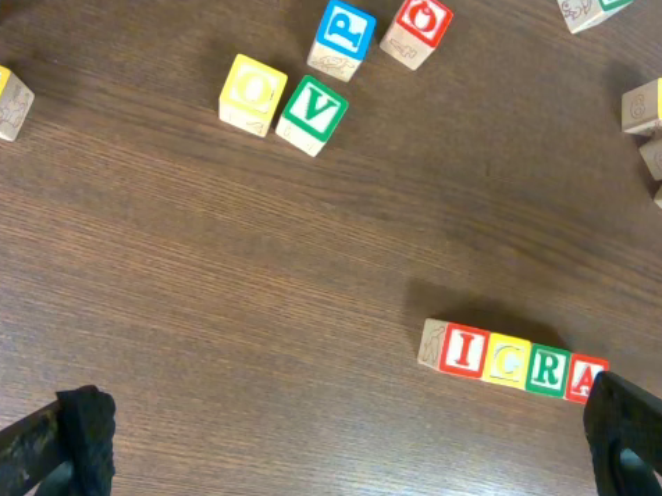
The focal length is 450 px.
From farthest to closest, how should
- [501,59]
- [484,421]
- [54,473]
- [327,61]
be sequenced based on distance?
[501,59]
[484,421]
[327,61]
[54,473]

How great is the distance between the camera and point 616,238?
339 millimetres

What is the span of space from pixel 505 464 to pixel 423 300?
5.02 inches

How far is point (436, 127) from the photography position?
309mm

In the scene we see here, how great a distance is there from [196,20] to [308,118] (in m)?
0.098

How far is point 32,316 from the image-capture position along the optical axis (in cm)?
24.5

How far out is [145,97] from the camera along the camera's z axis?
10.46 inches

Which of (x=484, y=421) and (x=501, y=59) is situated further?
(x=501, y=59)

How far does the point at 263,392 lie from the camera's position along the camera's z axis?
271 millimetres

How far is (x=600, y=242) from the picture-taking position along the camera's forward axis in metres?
0.335

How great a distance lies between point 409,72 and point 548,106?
0.112 meters

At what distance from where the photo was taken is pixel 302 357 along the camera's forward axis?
277mm

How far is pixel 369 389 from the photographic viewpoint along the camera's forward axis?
286 millimetres

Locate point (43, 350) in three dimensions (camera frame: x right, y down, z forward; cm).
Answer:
(-15.6, 5.6, 24.5)

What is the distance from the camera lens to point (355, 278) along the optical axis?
28.9 centimetres

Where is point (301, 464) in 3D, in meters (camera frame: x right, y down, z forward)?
(-0.018, 0.132, 0.273)

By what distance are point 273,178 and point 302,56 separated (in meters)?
0.083

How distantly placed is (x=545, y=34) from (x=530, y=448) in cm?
30.3

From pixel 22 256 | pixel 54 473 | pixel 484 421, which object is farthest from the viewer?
pixel 484 421

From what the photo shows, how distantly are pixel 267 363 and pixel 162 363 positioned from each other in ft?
0.198

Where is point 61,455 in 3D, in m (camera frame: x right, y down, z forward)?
(-0.044, 0.034, 0.074)

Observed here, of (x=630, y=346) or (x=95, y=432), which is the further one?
(x=630, y=346)

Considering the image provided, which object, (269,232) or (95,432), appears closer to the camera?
(95,432)
